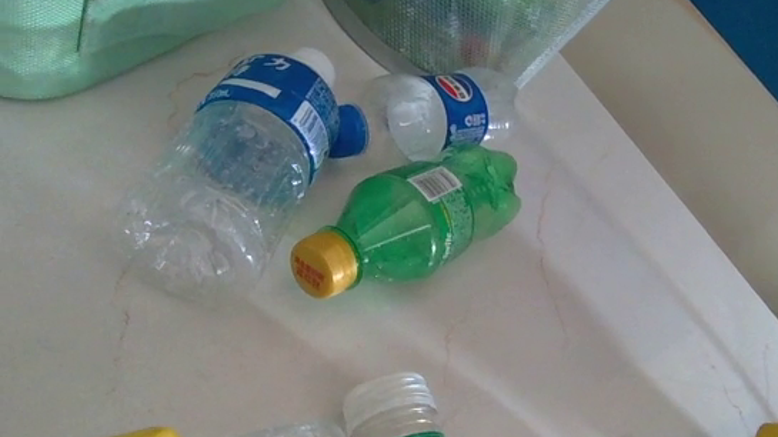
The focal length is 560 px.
In the photo, is the big blue-label bottle near (x=243, y=169) right or left of the small bottle near (x=443, y=112)?
(A) right (B) left
(B) left
Imagine the robot picked up the big blue-label bottle near (x=243, y=169) and placed it at the small bottle near (x=443, y=112). Would it have moved the object closer to the camera or farther from the camera?
(A) farther (B) closer
(A) farther
Tell me whether the yellow-capped green bottle near (x=414, y=219) needs to go down or up in the image to reach the small bottle near (x=443, y=112).
(A) up (B) down
(A) up
